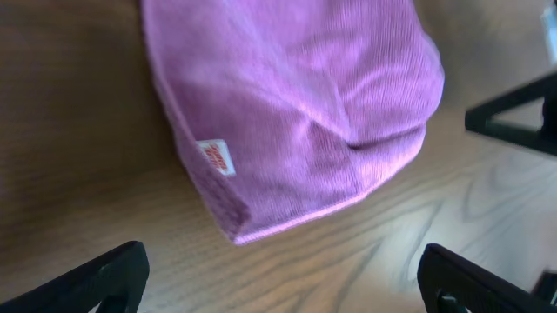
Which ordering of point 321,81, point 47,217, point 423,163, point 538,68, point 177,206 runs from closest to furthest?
point 47,217
point 177,206
point 321,81
point 423,163
point 538,68

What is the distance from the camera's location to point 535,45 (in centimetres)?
58.2

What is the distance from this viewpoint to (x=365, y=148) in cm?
20.8

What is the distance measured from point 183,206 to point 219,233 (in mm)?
27

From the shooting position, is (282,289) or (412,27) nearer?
(282,289)

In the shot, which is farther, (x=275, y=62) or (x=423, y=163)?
(x=423, y=163)

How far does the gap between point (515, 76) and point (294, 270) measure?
1.793 feet

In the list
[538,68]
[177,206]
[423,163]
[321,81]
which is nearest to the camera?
[177,206]

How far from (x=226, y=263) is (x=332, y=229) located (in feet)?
0.279

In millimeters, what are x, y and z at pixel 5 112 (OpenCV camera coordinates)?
(-117, -19, 119)

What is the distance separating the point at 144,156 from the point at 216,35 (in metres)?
0.081

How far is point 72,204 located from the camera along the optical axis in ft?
0.419

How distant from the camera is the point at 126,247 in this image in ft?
0.281

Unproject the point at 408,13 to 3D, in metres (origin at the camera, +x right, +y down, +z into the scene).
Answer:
(0.099, -0.112, 0.218)

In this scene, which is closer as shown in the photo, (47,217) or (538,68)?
(47,217)

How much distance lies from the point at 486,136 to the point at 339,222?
5.52 inches

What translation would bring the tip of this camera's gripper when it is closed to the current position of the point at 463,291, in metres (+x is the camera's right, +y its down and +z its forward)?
(0.048, 0.001, -0.023)

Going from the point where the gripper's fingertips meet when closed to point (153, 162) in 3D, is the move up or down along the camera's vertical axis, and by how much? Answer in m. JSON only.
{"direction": "up", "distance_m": 0.031}

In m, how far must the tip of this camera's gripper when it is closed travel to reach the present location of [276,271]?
0.096

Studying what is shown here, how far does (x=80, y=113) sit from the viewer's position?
0.133 metres

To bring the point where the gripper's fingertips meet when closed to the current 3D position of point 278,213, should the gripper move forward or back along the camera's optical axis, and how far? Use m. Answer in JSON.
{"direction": "forward", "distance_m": 0.076}

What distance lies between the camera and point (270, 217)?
0.168 meters

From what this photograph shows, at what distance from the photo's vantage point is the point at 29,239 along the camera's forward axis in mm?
118

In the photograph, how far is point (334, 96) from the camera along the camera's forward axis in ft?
0.684

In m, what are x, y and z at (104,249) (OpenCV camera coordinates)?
(-0.084, 0.044, 0.132)

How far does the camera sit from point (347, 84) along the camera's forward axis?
21.7 cm

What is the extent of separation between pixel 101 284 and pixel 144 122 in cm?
9.5
